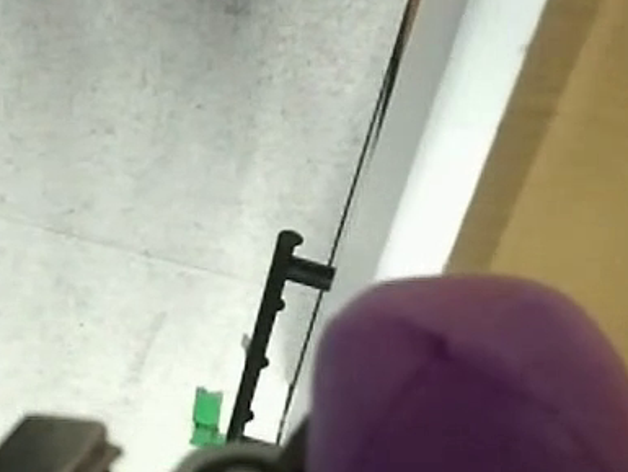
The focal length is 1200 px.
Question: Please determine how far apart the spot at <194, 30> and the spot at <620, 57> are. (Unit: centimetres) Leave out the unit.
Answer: 60.3

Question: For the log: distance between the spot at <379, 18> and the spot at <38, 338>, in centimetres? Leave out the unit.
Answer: 42.7

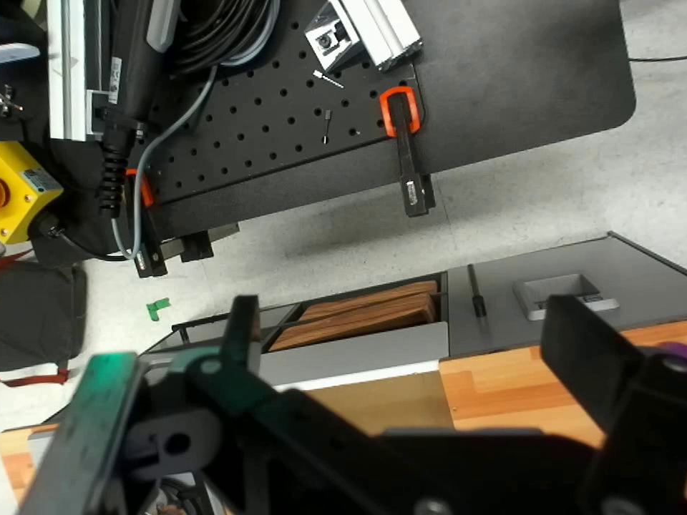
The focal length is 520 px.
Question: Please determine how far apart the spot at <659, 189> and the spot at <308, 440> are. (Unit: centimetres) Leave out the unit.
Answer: 124.3

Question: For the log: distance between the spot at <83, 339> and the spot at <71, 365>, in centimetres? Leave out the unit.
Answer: 10.3

